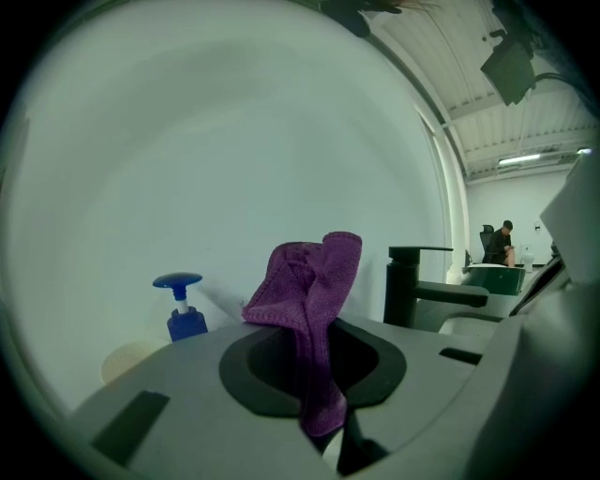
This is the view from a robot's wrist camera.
Query: What's the range from the camera to pixel (x=427, y=287)?
Result: ~15.9 centimeters
Query: The purple cloth at (x=315, y=300) and pixel (x=234, y=133): which one is nearer to the camera?
Result: the purple cloth at (x=315, y=300)
Query: hey which is further back, the blue pump bottle at (x=183, y=308) or the pale wall at (x=234, y=141)
Result: the pale wall
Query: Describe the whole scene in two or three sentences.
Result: A fisheye view shows a purple cloth at the gripper in the foreground, with a blue pump bottle to its left and a black faucet to its right. A pale wall fills most of the background. On the far right, a person in dark clothing sits in a room with a white ceiling and a lit ceiling light.
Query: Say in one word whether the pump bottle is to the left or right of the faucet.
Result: Left
Query: Estimate the camera's range to the black faucet at (x=412, y=282).
Result: ~17.2 centimeters
